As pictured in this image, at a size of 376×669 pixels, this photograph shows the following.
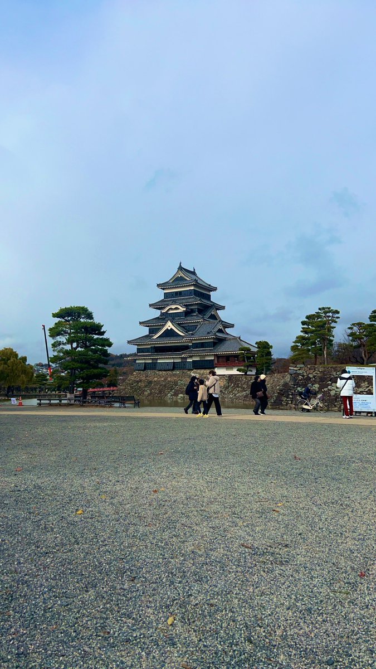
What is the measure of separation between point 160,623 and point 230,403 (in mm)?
33363

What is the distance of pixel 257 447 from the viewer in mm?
7703

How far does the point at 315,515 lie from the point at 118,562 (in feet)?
6.59

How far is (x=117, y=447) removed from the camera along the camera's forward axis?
786cm

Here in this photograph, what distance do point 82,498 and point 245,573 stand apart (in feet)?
7.73

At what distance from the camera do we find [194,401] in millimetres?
15594

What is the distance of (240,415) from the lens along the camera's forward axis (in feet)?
50.2

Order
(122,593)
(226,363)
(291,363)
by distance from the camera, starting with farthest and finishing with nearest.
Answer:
1. (226,363)
2. (291,363)
3. (122,593)

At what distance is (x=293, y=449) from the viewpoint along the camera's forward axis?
755 cm

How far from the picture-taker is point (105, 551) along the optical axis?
3248 millimetres

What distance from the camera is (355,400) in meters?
15.5

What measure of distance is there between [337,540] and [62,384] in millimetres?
28028

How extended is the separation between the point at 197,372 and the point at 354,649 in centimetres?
4268

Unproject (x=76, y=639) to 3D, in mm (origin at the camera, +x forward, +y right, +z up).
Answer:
(2217, -596, -1631)

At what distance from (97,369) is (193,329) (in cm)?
2066

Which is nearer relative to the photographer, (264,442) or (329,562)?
(329,562)

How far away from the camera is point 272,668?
2012mm

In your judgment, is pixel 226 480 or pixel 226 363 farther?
pixel 226 363

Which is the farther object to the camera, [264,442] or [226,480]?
[264,442]

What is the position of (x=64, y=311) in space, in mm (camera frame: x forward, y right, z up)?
(29328, -8747, 1635)

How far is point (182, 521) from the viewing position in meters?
3.88

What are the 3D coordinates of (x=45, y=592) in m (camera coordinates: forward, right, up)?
(2.66, -0.92, -1.65)

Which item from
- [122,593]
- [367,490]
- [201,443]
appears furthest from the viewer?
[201,443]
